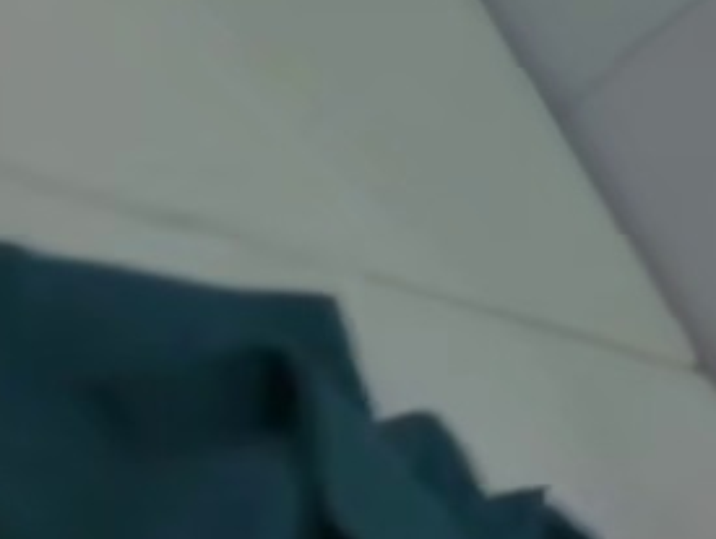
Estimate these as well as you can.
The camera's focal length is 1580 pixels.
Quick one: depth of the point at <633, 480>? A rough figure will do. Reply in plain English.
I'd say 0.71 m.
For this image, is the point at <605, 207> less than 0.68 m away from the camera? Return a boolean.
False
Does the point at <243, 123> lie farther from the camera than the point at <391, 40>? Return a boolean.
False
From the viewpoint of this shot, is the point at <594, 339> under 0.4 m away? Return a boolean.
False
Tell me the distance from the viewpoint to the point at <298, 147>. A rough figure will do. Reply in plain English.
0.65 m from the camera.
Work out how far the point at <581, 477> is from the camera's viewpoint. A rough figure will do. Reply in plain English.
I'd estimate 0.67 m.
